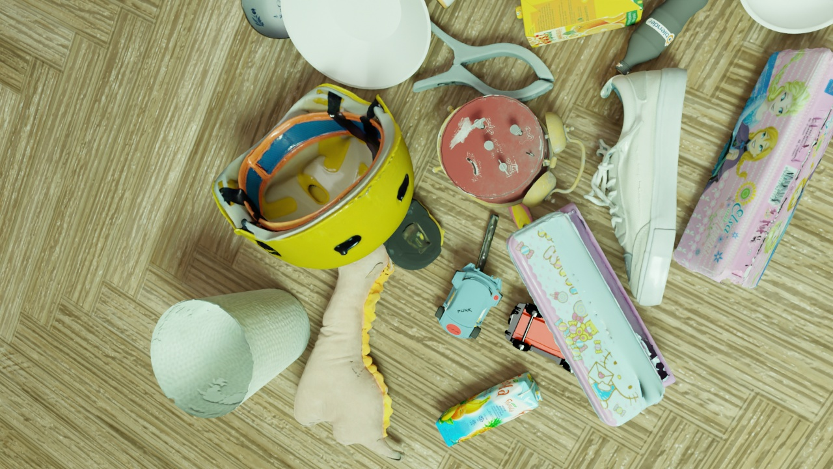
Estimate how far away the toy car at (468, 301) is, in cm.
68.6
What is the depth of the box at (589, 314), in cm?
61.2
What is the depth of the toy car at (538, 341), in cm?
67.0
